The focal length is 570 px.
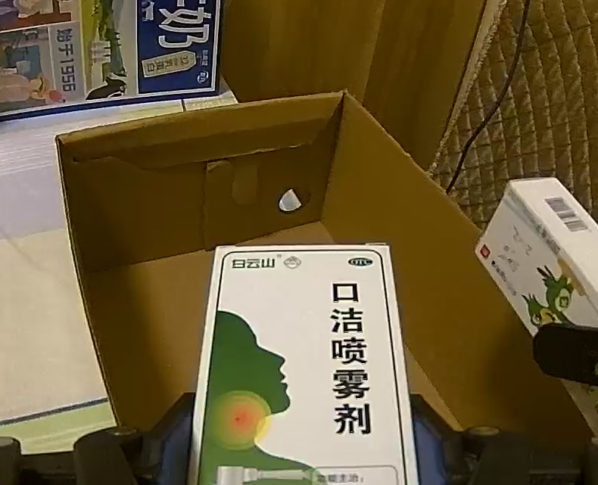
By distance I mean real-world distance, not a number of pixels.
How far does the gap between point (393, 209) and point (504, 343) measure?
12.7 cm

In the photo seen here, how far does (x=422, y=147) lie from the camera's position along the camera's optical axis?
102.2cm

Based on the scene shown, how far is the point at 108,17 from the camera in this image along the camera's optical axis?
532 millimetres

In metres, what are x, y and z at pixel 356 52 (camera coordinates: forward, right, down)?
(0.815, 0.086, -0.286)

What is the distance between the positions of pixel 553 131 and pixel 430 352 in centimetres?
46.9

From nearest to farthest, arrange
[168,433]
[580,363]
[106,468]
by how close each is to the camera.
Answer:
[106,468], [168,433], [580,363]

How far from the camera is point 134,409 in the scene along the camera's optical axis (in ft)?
1.13

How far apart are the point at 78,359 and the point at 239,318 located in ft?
0.86

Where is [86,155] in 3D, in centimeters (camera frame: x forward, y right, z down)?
(35.1, -13.9, -5.8)

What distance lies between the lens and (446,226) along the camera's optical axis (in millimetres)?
338

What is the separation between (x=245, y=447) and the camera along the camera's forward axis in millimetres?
127

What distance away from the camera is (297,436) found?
0.13 m

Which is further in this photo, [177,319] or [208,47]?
[208,47]

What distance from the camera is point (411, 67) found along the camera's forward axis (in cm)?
88.4

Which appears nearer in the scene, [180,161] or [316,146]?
[180,161]

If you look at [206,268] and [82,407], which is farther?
[206,268]

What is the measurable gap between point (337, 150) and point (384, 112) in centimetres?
51.5

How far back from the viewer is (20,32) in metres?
0.50

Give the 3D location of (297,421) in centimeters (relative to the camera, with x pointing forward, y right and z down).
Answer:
(13.2, -0.1, 4.3)

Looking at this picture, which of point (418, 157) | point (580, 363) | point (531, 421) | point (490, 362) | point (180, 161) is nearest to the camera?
point (580, 363)

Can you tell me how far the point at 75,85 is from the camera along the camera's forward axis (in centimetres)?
56.9

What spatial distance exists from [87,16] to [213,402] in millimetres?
511

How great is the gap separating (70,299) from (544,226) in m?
0.35
